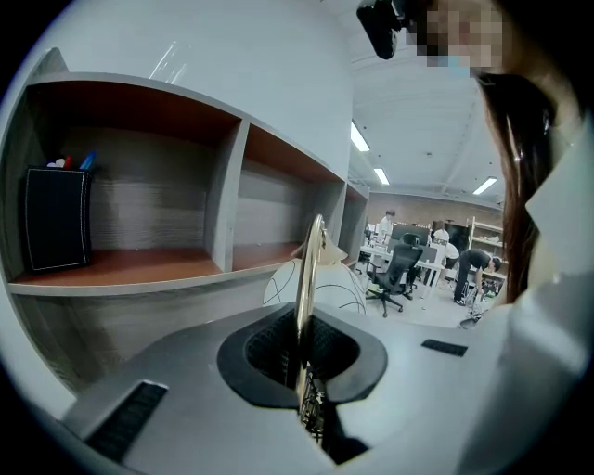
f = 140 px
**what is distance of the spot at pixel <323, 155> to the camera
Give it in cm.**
48

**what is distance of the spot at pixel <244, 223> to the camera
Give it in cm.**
31

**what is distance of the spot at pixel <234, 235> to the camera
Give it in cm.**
30

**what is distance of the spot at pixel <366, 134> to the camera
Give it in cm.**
202

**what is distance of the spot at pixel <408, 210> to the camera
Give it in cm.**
366

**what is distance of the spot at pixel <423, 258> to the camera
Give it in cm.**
167

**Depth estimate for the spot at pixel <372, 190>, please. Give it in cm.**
418

